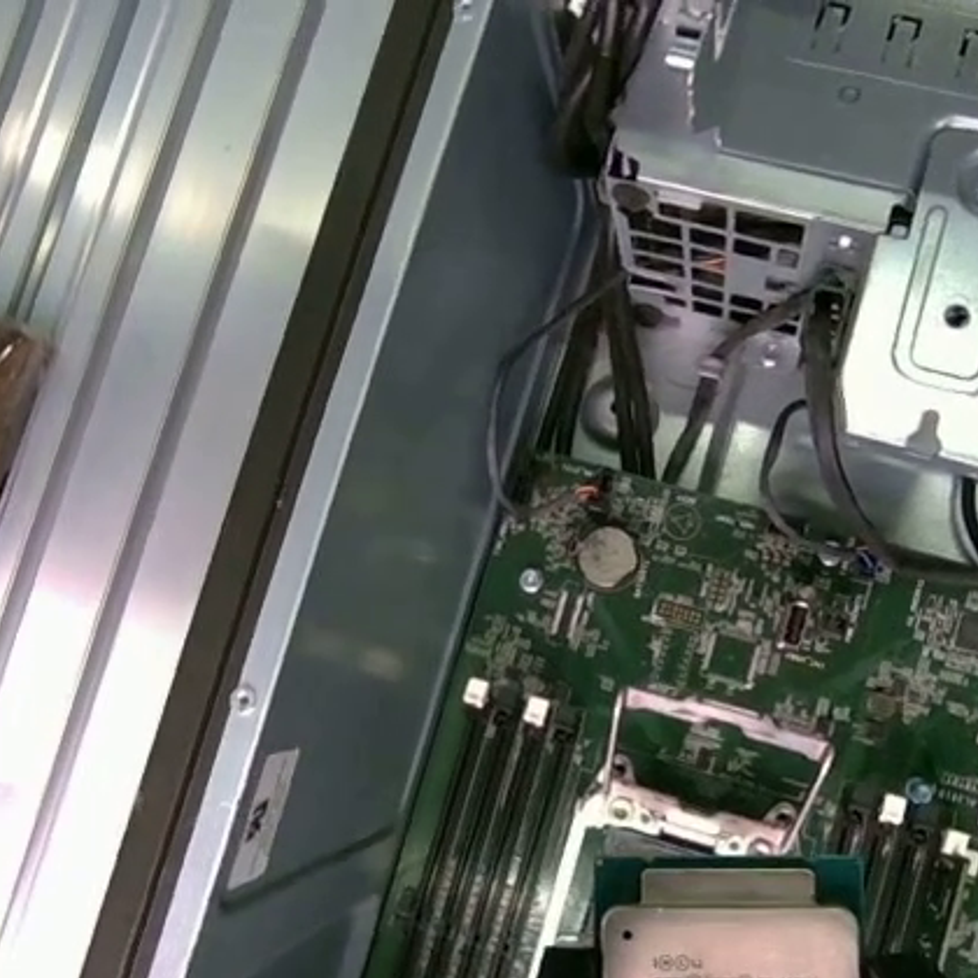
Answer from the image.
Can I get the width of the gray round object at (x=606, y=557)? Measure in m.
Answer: 0.021m
